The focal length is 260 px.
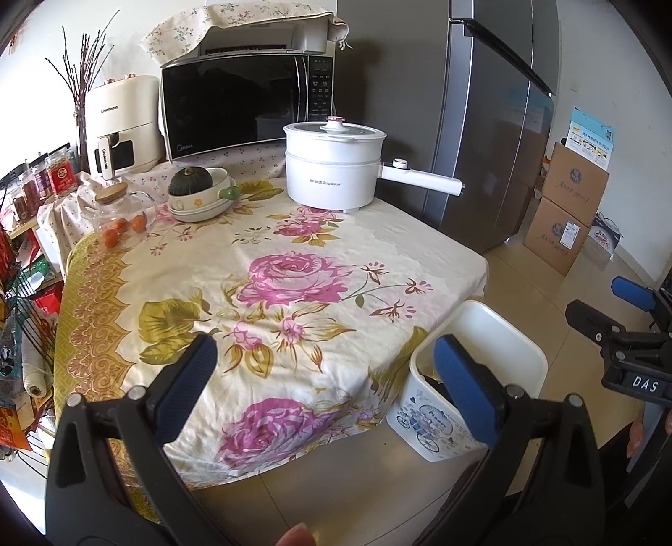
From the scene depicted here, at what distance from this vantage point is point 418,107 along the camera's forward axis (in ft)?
1.82

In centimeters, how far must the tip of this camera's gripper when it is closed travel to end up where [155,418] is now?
9.1

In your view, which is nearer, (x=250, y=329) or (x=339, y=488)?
(x=250, y=329)

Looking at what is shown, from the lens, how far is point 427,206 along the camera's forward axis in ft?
2.17

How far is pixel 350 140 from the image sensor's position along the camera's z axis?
443mm

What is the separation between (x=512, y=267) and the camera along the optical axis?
931mm

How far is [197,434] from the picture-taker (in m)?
0.20

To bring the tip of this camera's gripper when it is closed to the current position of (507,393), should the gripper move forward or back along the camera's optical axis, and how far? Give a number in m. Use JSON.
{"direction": "back", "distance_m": 0.067}

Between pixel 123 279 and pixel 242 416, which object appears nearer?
pixel 242 416

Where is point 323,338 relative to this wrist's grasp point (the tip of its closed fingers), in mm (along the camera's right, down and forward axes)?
(0, 51, 173)

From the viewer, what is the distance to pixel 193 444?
19.8 cm

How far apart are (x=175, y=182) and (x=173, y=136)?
12.9cm

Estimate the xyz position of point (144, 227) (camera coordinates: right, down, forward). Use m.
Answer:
(-0.411, -0.091, 0.484)

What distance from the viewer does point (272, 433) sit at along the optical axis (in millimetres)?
237

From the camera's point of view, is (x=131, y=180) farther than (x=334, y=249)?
Yes

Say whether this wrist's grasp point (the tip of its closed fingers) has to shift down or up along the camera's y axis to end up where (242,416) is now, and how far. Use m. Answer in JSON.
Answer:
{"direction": "down", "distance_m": 0.121}

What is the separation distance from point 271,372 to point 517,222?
133.0cm

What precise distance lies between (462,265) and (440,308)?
0.445ft

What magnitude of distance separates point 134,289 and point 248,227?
256mm

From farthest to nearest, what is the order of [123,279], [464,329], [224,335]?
[464,329], [123,279], [224,335]

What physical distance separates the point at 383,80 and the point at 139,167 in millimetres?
746

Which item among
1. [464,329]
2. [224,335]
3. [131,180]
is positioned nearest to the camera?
[224,335]

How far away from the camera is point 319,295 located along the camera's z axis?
363 mm

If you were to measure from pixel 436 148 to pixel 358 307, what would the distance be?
480 millimetres

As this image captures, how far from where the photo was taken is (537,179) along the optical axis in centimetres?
93.0

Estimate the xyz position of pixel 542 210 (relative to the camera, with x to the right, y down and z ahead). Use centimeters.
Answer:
(109.0, -28.3, 92.3)

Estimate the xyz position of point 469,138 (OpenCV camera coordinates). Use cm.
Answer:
(35.4, -31.3, 50.1)
